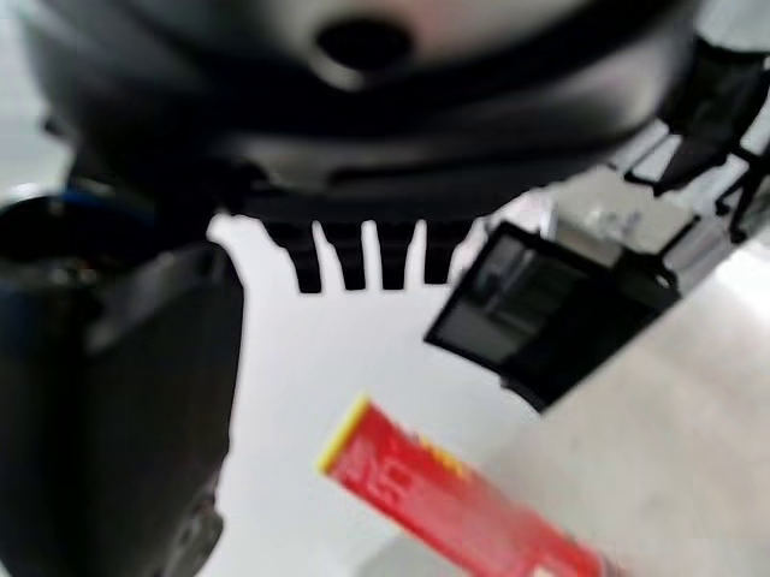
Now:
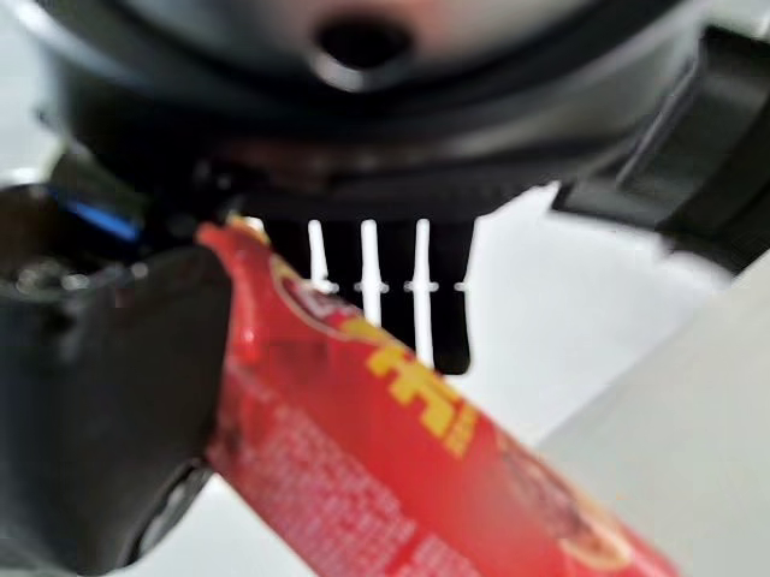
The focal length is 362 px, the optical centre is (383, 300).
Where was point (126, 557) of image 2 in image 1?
out of view
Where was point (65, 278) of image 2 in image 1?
on the gripper
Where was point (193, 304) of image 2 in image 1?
on the gripper
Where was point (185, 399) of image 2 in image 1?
on the gripper
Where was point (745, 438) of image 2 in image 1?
out of view
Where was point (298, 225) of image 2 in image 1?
on the gripper
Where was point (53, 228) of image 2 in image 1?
on the gripper
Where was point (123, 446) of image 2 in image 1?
on the gripper
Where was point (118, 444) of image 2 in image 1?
on the gripper
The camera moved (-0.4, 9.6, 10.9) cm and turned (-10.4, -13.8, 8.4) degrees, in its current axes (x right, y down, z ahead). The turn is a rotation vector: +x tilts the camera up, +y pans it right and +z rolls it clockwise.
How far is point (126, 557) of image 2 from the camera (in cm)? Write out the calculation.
In image 1: out of view, so can't triangulate
Depth by eye ~ 6.2 cm
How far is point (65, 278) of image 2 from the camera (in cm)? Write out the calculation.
In image 1: it moves with the camera, so can't triangulate
Depth by eye ~ 5.0 cm
